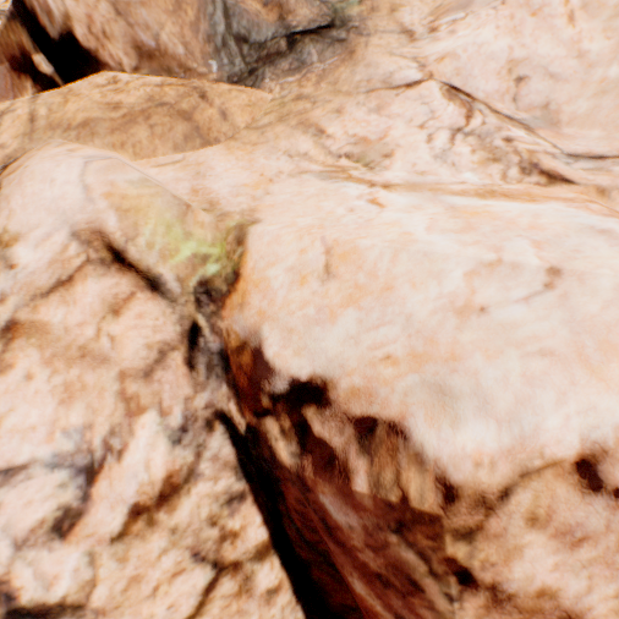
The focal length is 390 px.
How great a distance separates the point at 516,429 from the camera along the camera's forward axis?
302 centimetres

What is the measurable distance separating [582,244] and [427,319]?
157 centimetres

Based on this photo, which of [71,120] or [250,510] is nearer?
[250,510]

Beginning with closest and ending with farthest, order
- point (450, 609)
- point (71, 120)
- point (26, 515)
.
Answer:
point (450, 609), point (26, 515), point (71, 120)

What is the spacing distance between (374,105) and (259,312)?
4.77 metres

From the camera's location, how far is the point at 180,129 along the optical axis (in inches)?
317

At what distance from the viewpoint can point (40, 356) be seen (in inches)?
188

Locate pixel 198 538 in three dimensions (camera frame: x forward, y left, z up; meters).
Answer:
(4.91, 1.37, -2.84)

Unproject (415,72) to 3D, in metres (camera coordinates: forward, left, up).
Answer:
(7.26, -1.99, 4.45)

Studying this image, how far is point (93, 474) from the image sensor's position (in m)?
4.72

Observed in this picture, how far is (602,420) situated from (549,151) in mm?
4298

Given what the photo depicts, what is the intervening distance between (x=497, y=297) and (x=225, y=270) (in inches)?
136

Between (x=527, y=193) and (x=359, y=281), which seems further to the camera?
(x=527, y=193)

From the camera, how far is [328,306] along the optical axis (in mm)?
4408

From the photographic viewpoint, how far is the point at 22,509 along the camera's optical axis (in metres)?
4.43

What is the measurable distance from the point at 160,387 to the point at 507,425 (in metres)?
3.90

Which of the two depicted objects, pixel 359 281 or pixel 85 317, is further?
pixel 85 317

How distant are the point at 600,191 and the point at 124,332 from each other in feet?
20.2

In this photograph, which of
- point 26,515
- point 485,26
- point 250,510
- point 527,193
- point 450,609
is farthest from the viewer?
point 485,26

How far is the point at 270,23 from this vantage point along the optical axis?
9.22 meters

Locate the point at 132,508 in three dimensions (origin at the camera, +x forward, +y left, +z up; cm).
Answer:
(473, 210, -237)

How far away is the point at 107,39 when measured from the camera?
859 cm

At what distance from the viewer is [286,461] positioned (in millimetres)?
4260
